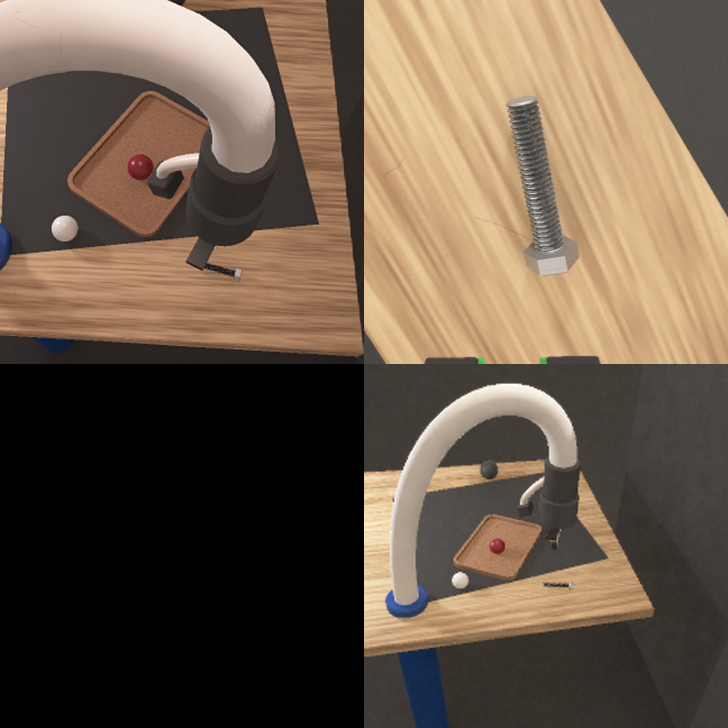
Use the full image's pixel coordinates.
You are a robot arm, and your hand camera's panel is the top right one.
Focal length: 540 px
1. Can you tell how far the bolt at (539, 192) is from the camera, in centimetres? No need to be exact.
Maybe 20 centimetres.
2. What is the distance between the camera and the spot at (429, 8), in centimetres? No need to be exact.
About 19 centimetres from the camera.
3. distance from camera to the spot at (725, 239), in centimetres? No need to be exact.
Maybe 23 centimetres.
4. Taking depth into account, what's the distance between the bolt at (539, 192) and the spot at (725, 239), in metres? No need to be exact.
That's roughly 0.08 metres.
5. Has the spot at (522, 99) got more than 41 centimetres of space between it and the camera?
no
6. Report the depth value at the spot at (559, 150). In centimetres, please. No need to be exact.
Approximately 21 centimetres.
